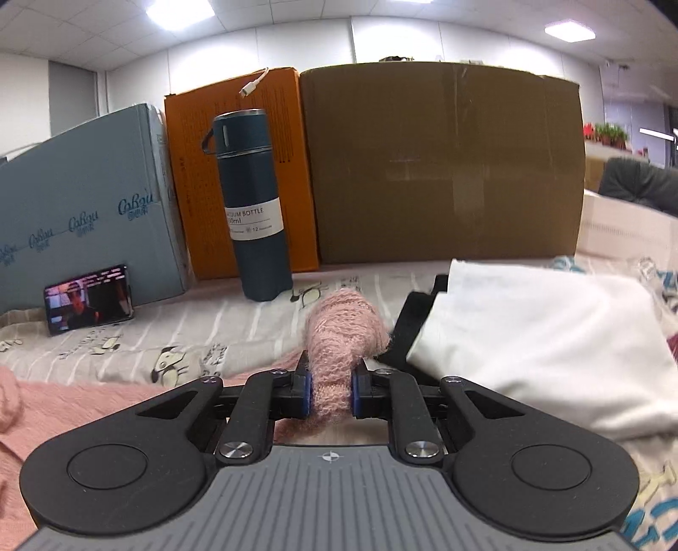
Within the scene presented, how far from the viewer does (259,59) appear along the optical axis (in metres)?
3.041

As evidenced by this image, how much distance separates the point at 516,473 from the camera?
0.046 m

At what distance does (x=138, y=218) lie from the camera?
36.0 cm

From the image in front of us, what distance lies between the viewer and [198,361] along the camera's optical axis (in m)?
0.238

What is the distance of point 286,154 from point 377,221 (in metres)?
0.152

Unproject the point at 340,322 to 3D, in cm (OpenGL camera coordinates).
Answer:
(0.3, -1.7, -13.2)

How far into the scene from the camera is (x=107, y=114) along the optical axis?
294mm

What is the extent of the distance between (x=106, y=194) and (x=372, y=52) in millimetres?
3894

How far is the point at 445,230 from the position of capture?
42.0cm

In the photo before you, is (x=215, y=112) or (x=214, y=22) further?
(x=214, y=22)

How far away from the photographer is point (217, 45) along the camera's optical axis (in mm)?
2897

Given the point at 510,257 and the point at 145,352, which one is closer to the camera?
the point at 145,352

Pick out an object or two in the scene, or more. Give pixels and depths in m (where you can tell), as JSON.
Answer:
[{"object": "pink sweater", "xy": [339, 335]}, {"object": "dark blue vacuum bottle", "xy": [254, 204], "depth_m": 0.334}, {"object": "folded white garment", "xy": [538, 339], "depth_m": 0.192}, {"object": "phone", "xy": [89, 304], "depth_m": 0.347}]

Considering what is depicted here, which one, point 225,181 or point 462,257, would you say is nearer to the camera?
point 225,181

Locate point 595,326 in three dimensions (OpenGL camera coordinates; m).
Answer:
(0.207, -0.035, -0.183)

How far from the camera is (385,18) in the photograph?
2.867 m

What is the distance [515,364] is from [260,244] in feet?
0.935

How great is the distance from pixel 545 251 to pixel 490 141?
0.627 ft
